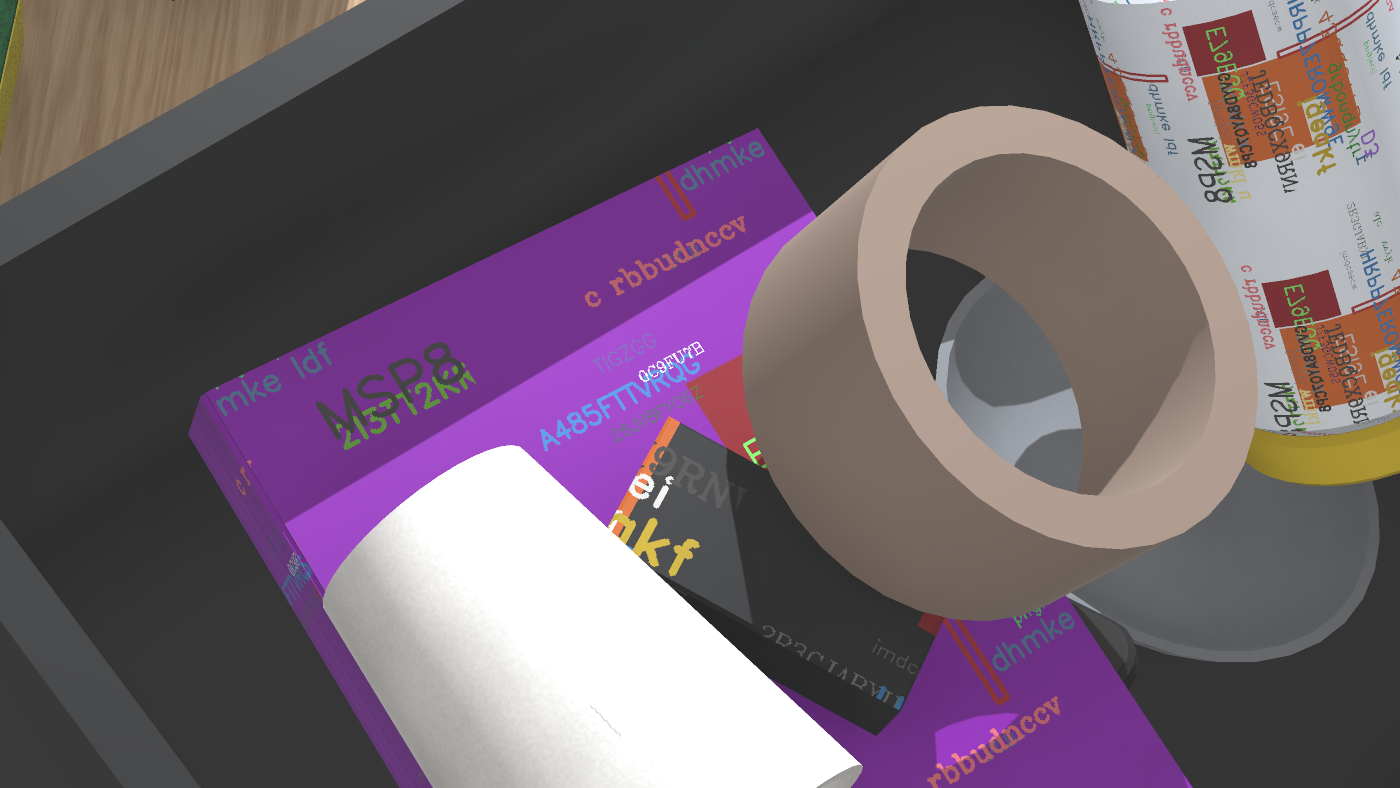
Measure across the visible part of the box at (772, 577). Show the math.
Physical span ~ 7.3 cm
Edge pixels: (640, 468), (909, 691)
Apparent span = sqrt((909 - 640)**2 + (691 - 468)**2) = 349 px
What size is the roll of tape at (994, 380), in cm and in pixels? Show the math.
Physical span ~ 10.9 cm
Edge pixels: (812, 535), (1192, 213)
Apparent span = sqrt((1192 - 812)**2 + (535 - 213)**2) = 498 px
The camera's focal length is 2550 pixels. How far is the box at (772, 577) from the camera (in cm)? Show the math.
Distance = focal length * physical span / apparent span = 2550 * 7.3 / 349 = 53.3 cm
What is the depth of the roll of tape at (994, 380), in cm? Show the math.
Distance = focal length * physical span / apparent span = 2550 * 10.9 / 498 = 55.8 cm
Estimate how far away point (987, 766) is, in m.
0.559
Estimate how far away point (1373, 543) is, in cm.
65.2
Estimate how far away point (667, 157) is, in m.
0.711
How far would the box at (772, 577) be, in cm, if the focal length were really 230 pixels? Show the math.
Distance = focal length * physical span / apparent span = 230 * 7.3 / 349 = 4.8 cm
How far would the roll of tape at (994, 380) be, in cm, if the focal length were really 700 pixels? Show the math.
Distance = focal length * physical span / apparent span = 700 * 10.9 / 498 = 15.3 cm
